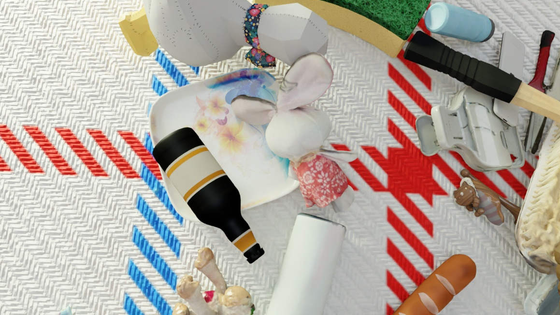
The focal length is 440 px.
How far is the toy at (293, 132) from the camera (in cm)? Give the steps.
Edge pixels: (279, 86), (352, 203)
True size ~ 16.9 cm
Apparent size = sqrt((352 - 279)**2 + (203 - 86)**2) = 138 px
Depth = focal length * true size / apparent size = 440 * 16.9 / 138 = 53.9 cm
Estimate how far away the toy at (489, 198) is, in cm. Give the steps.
Edge pixels: (459, 183), (516, 223)
True size ~ 9.2 cm
Apparent size = sqrt((516 - 459)**2 + (223 - 183)**2) = 70 px
Depth = focal length * true size / apparent size = 440 * 9.2 / 70 = 57.8 cm
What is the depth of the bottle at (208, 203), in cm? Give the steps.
Edge pixels: (166, 135), (257, 258)
True size ~ 18.7 cm
Apparent size = sqrt((257 - 166)**2 + (258 - 135)**2) = 153 px
Depth = focal length * true size / apparent size = 440 * 18.7 / 153 = 53.8 cm
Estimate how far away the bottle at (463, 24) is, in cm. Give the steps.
Edge pixels: (424, 14), (494, 31)
True size ~ 10.0 cm
Apparent size = sqrt((494 - 424)**2 + (31 - 14)**2) = 72 px
Depth = focal length * true size / apparent size = 440 * 10.0 / 72 = 61.1 cm
